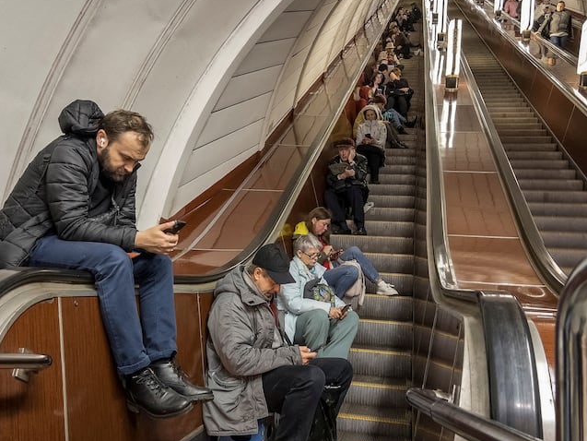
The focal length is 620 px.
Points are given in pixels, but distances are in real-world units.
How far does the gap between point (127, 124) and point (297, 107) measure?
921cm

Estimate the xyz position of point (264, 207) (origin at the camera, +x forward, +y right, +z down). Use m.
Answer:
(5.80, -0.27, -0.12)

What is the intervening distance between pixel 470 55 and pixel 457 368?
1331cm

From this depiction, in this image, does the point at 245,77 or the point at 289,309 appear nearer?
the point at 289,309

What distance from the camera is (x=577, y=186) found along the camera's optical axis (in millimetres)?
6963

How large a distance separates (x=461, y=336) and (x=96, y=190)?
1.59m

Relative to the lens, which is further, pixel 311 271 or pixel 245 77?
pixel 245 77

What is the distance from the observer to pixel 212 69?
7599 mm

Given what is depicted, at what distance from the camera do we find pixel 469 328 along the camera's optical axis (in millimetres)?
2291

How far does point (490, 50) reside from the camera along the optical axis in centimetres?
1451

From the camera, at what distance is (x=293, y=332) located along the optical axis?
394 centimetres

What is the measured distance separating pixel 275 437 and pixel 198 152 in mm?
5182

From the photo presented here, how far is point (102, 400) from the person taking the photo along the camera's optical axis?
2.45 metres

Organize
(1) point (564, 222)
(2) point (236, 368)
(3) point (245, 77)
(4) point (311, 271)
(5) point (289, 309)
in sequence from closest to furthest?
(2) point (236, 368)
(5) point (289, 309)
(4) point (311, 271)
(1) point (564, 222)
(3) point (245, 77)

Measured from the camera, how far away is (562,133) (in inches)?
318

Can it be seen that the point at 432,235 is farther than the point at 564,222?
No

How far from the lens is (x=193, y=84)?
750 cm

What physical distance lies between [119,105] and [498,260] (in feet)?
13.3

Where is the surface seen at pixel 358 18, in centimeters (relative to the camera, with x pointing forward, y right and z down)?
(1794, 188, -579)

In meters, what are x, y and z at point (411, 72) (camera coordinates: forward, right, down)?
(14.66, 2.76, -3.47)

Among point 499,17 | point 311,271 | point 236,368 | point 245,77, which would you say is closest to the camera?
point 236,368

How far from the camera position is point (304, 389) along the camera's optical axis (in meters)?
3.26

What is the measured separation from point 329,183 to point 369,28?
1385cm
